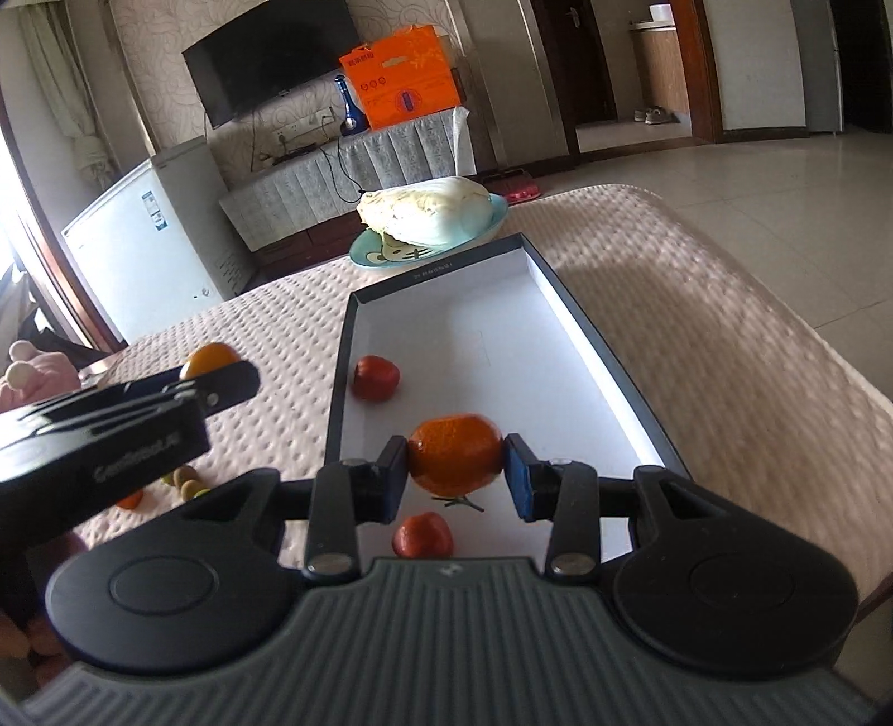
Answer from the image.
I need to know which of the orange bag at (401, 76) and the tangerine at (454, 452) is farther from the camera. orange bag
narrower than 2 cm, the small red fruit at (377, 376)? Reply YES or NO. NO
